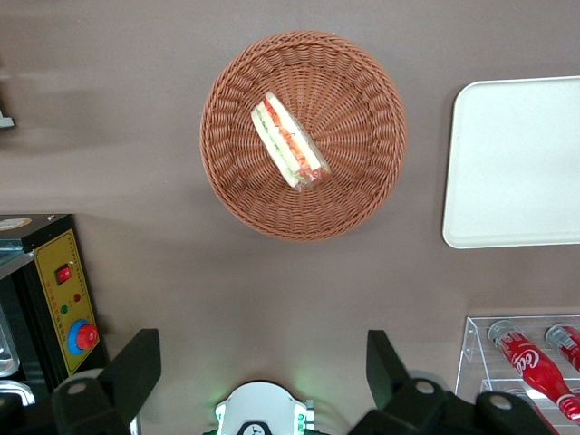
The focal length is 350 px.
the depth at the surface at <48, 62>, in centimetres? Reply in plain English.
Along the camera's viewing axis, the surface at <48, 62> is 52.1 centimetres out.
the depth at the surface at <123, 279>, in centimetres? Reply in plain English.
Along the camera's viewing axis, the surface at <123, 279> is 64.0 centimetres out.
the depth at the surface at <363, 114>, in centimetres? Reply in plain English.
Along the camera's viewing axis, the surface at <363, 114> is 52.3 centimetres out.
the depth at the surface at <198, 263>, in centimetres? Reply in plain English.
Along the camera's viewing axis, the surface at <198, 263> is 62.7 centimetres out.
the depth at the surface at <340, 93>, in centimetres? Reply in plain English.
Along the camera's viewing axis, the surface at <340, 93> is 51.4 centimetres out.
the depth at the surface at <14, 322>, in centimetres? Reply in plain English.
Along the camera's viewing axis, the surface at <14, 322> is 51.0 centimetres out.
